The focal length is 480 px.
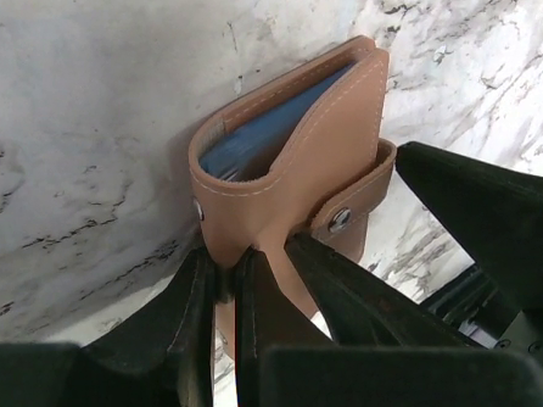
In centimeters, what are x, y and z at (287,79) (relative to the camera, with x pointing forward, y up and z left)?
(13.2, 3.4, -0.4)

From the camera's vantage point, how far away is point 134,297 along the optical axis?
0.470ft

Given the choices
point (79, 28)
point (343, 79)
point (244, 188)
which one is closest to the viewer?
point (79, 28)

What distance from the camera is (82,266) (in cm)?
12.2

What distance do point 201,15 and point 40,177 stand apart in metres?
0.05

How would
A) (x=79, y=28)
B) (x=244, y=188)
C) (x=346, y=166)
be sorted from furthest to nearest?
(x=346, y=166) → (x=244, y=188) → (x=79, y=28)

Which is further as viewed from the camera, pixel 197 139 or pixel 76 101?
pixel 197 139

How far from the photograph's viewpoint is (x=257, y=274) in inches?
4.70

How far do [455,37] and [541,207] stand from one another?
0.08 metres

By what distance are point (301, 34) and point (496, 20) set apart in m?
0.12

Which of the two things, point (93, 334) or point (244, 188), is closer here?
point (244, 188)

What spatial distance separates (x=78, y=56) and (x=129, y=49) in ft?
0.04

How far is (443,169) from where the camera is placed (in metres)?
0.17

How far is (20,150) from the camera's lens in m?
0.09

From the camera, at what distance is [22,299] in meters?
0.12

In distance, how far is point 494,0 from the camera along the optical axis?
0.19 m

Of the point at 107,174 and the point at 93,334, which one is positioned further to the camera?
the point at 93,334

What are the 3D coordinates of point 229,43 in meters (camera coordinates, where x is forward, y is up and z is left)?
(0.115, 0.039, 0.010)

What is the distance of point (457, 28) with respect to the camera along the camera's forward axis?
0.606 ft

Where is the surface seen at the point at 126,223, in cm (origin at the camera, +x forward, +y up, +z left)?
(12.4, -0.5, 3.8)

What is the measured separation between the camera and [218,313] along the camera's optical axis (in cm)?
15.5

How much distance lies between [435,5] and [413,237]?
0.489 ft

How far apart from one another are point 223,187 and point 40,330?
0.07 meters
